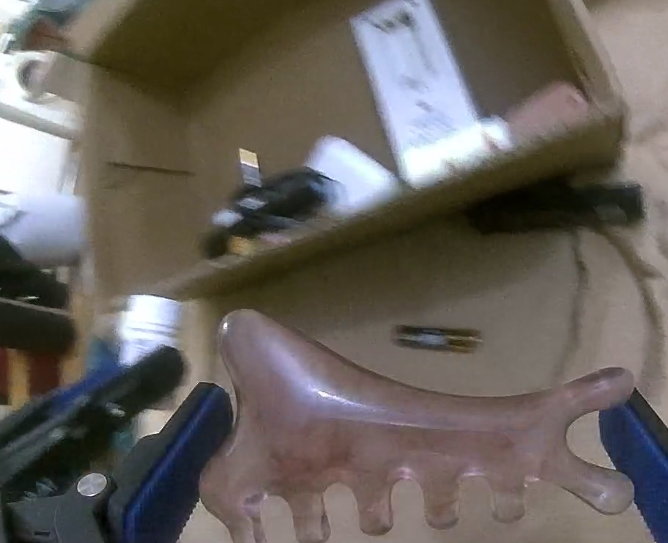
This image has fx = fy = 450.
1. Which one's nearer, pixel column 256, row 196 or pixel column 592, row 442?
[A] pixel column 256, row 196 [B] pixel column 592, row 442
[B] pixel column 592, row 442
2. Estimate depth: pixel column 214, row 80.
[A] 571 millimeters [B] 318 millimeters [C] 177 millimeters
[B] 318 millimeters
3. What's the depth of pixel column 58, row 244 in this frame?
[A] 2546 millimeters [B] 1728 millimeters
[B] 1728 millimeters
